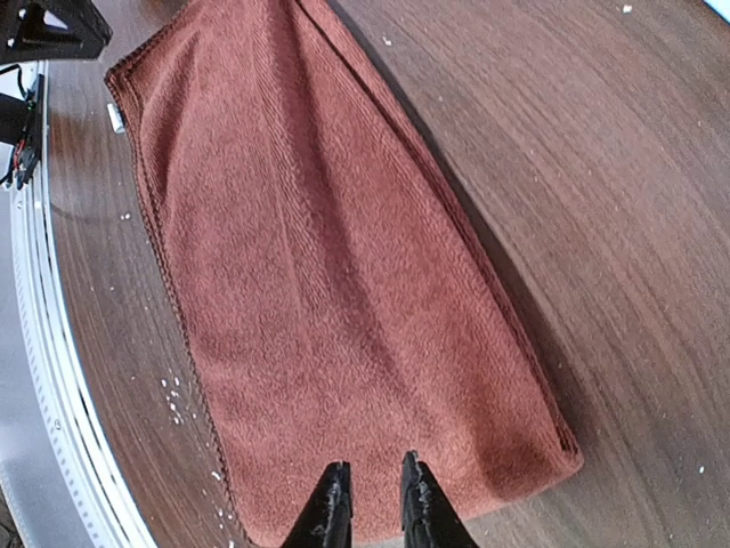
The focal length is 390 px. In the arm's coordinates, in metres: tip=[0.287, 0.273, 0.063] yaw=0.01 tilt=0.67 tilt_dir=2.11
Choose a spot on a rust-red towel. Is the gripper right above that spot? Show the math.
Rust-red towel: at (354, 330)
Spot straight below the gripper: (423, 434)
Gap right in the picture ≈ -0.027 m
Gap up in the picture ≈ 0.040 m
Picture right, in the arm's axes = (cos(yaw), sin(yaw)) = (cos(0.01), sin(0.01)) = (1.000, 0.010)
Picture up, in the arm's axes = (-sin(yaw), cos(yaw)) = (-0.010, 1.000)
Move = gap right * picture right + gap up * picture up = -0.027 * (1.000, 0.010) + 0.040 * (-0.010, 1.000) = (-0.027, 0.040) m
Target = tip + move = (0.287, 0.273) + (-0.027, 0.040) = (0.260, 0.313) m
Length of the move = sqrt((-0.027)^2 + 0.040^2) = 0.048 m
Lined up (within 0.02 m)? 0.048 >= 0.02, so no
